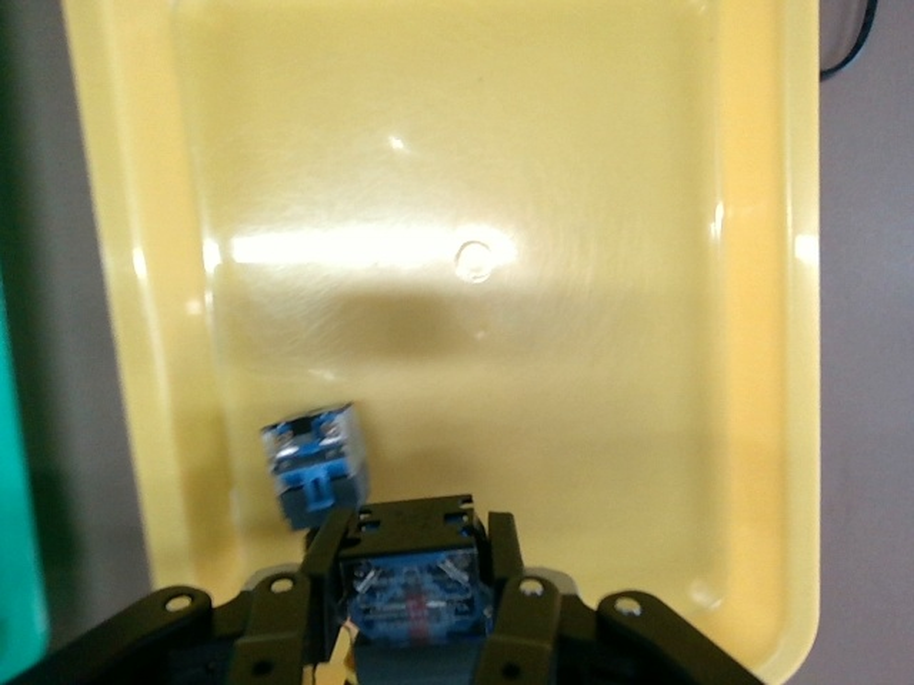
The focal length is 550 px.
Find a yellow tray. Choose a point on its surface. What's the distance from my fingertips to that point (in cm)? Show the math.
Where the fingertips would meet: pixel (424, 545), depth ≈ 16.4 cm
Yellow tray: pixel (516, 227), depth ≈ 23.0 cm
Forward = object depth - fingertip depth = 23.0 - 16.4 = 6.6 cm
Right of the fingertips ≈ 3.4 cm
Down from the fingertips ≈ -10.9 cm
Total distance = √(forward² + right² + down²) = √(6.6² + 3.4² + (-10.9)²) = 13.2 cm
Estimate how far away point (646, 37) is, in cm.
22.7
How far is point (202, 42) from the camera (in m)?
0.209
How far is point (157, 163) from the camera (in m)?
0.198
